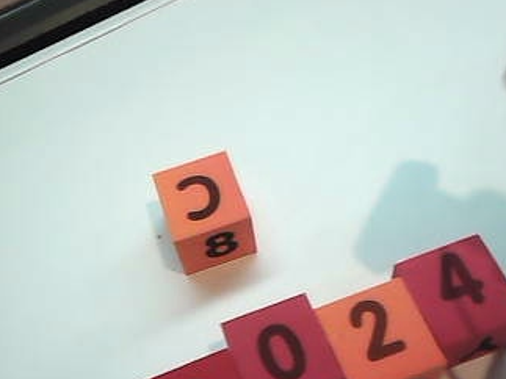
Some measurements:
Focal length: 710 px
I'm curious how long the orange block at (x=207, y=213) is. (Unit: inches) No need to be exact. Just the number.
3
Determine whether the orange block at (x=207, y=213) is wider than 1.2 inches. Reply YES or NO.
YES.
